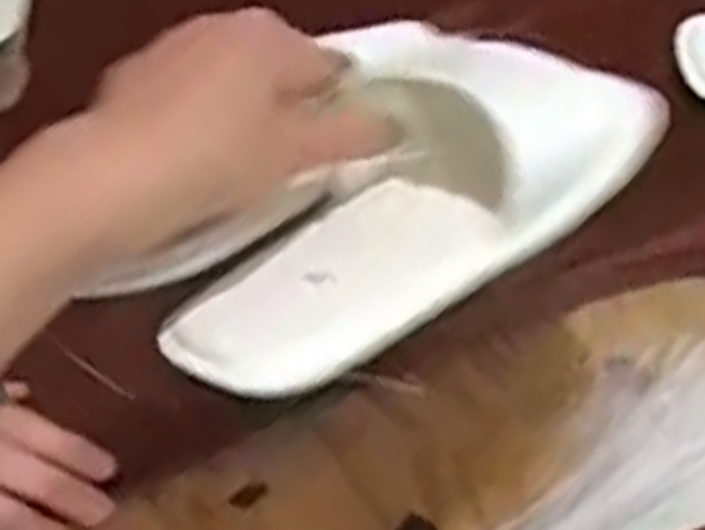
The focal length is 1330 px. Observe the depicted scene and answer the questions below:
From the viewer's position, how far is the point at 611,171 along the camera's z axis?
19.85 inches

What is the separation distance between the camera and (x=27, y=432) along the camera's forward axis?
588 mm

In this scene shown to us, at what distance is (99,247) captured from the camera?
0.419 m

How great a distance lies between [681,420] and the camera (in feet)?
1.956

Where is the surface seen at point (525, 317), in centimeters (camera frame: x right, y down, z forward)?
(8.7, 2.6, 66.6)

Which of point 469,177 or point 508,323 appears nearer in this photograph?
point 469,177

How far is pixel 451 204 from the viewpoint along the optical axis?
49.7 centimetres

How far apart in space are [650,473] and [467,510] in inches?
3.16

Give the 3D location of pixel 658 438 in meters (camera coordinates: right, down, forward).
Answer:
(0.136, 0.077, 0.586)

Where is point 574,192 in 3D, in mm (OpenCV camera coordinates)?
(82, -27, 492)

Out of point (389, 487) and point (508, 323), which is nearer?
point (389, 487)

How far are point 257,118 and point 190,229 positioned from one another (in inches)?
1.78

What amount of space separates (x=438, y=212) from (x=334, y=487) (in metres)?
0.152

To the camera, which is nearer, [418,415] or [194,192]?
[194,192]

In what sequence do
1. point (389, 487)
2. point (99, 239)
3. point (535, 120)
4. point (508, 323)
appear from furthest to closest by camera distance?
point (508, 323) > point (389, 487) > point (535, 120) > point (99, 239)

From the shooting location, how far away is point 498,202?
490mm

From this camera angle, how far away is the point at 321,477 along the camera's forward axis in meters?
0.586

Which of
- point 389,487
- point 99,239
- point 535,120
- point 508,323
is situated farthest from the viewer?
point 508,323

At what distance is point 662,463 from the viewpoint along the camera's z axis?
22.48 inches

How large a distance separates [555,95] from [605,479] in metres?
0.169

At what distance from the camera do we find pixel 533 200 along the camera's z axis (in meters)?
0.481

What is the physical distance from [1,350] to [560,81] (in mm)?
236
